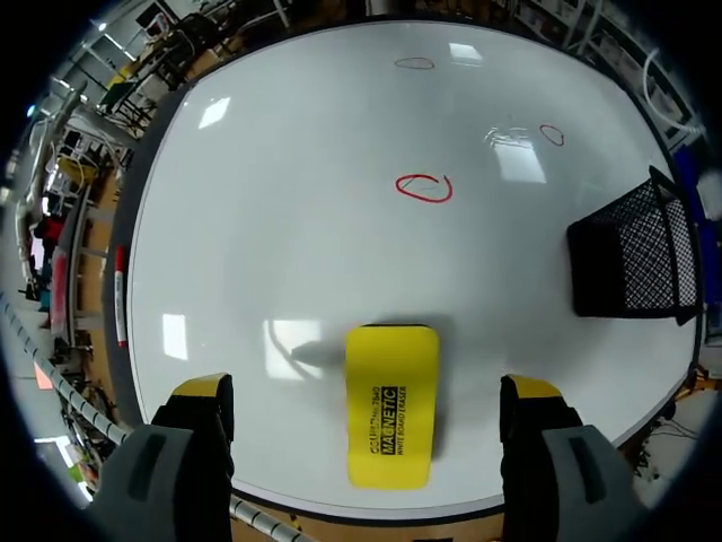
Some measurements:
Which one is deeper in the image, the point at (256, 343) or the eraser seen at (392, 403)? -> point at (256, 343)
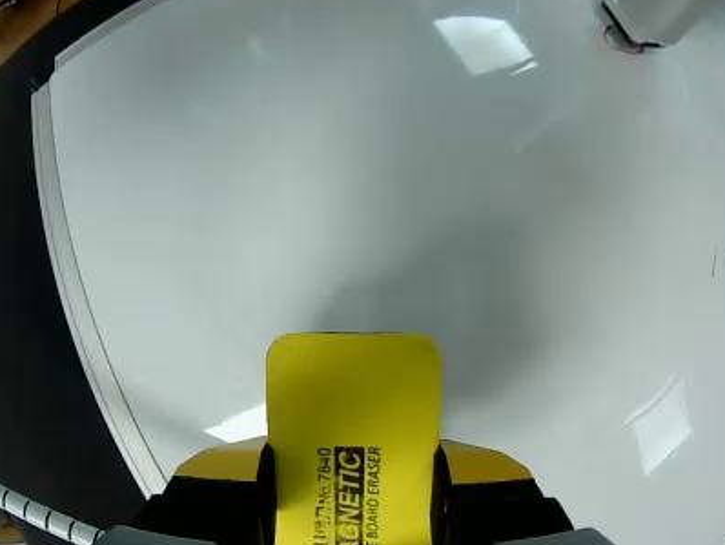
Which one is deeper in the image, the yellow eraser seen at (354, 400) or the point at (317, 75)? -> point at (317, 75)
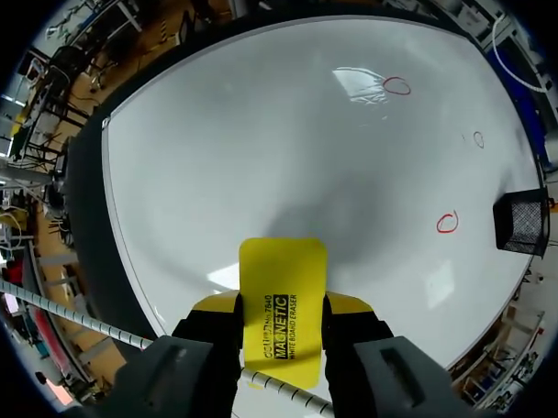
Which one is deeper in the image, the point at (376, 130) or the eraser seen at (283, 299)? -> point at (376, 130)
